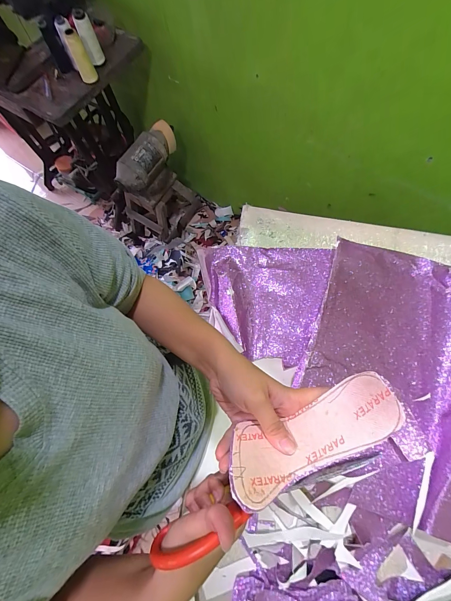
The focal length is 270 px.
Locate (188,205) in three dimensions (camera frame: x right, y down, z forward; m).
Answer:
(-0.206, -0.531, 1.528)

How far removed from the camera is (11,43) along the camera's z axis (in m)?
0.858

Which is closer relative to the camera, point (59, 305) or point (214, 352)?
point (59, 305)

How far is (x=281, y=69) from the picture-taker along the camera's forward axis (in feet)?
2.717

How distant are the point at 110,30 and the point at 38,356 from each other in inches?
46.94

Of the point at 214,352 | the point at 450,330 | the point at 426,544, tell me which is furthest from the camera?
the point at 450,330

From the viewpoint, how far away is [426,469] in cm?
46.9

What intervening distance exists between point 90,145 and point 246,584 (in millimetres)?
1462

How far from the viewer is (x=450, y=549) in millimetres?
435

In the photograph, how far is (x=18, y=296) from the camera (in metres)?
0.191

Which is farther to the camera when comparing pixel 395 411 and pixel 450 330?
pixel 450 330

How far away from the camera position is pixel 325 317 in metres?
0.488

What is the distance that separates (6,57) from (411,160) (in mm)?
1257

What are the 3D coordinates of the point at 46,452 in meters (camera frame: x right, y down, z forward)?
(-0.129, 0.109, 0.198)

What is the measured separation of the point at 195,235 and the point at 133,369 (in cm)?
131.5

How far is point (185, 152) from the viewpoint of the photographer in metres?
1.396

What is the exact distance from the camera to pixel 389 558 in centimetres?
43.3

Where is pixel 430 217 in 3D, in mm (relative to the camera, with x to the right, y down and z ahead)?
(601, -243, 804)

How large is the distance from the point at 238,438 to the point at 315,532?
33.7 cm

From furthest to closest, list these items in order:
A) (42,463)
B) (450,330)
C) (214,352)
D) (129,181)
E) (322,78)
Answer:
(129,181) > (322,78) > (450,330) > (214,352) > (42,463)

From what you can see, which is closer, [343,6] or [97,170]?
[343,6]

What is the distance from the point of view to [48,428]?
200 millimetres

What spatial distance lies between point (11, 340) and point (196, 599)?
0.531 m
